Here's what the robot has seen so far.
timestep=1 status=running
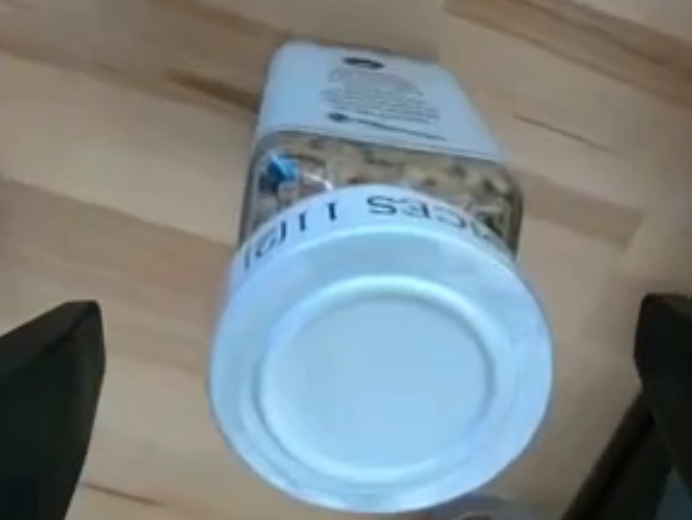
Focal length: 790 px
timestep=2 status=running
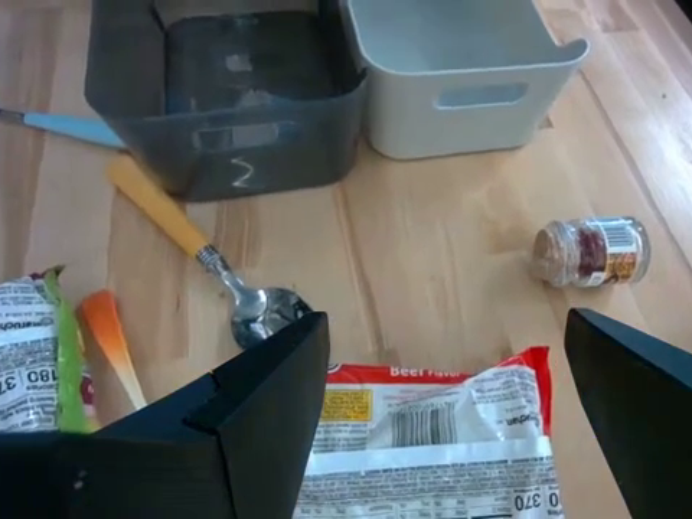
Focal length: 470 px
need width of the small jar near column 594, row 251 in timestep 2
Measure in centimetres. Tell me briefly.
I'd put it at 4.0 cm.
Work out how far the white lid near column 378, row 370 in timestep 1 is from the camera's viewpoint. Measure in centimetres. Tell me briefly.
The camera is 9.9 cm from the white lid near column 378, row 370 in timestep 1.
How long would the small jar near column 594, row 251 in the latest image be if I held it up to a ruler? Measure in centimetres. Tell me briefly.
6.5 cm or so.
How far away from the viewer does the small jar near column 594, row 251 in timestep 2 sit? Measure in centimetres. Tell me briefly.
About 26.4 cm from the camera.
